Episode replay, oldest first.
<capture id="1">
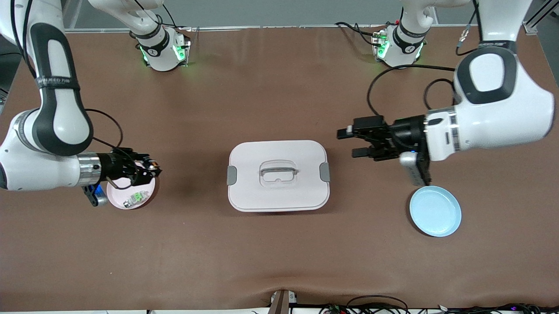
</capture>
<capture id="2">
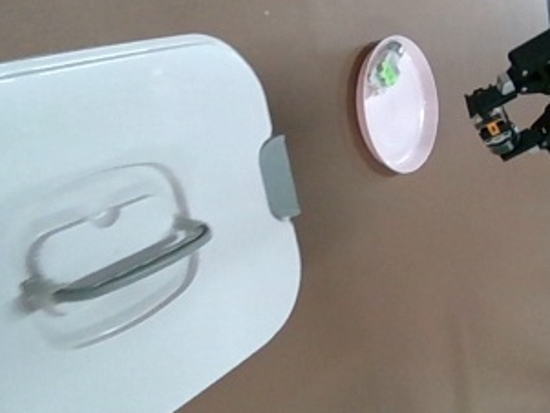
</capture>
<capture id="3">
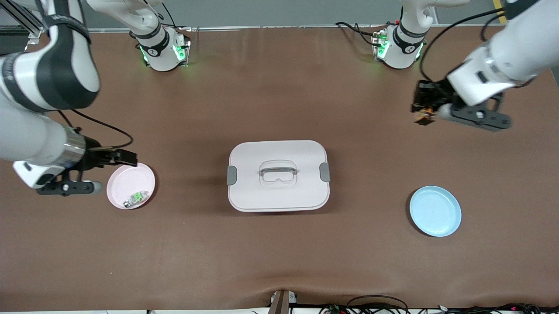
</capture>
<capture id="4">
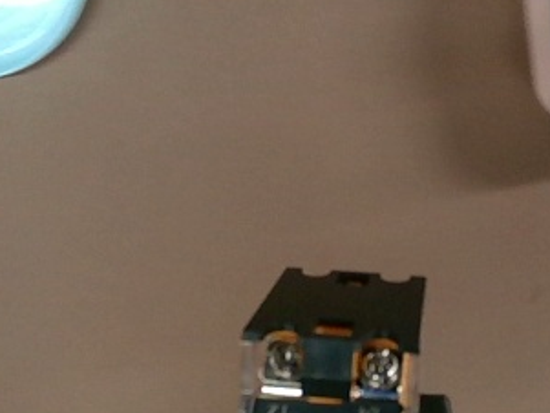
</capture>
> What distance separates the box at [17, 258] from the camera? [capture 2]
40.7 centimetres
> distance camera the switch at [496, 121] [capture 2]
59.4 centimetres
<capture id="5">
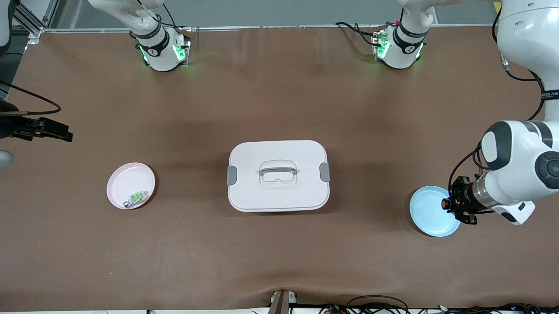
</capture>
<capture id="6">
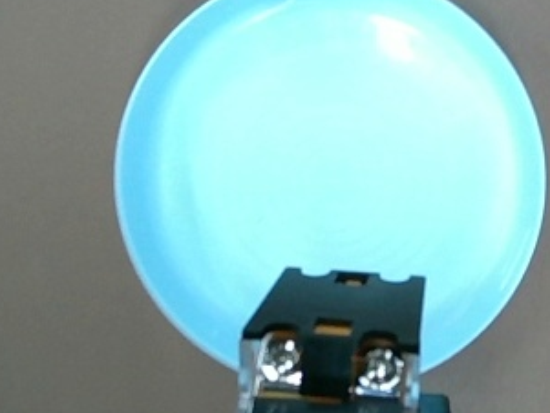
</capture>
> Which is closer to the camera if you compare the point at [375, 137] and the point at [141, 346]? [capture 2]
the point at [141, 346]
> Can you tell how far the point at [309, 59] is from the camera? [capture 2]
82.4 centimetres
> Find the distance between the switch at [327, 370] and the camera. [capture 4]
12.1 centimetres
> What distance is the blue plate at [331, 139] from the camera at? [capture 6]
31.8 centimetres
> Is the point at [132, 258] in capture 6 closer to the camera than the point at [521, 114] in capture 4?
yes
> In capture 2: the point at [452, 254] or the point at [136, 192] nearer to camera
the point at [136, 192]
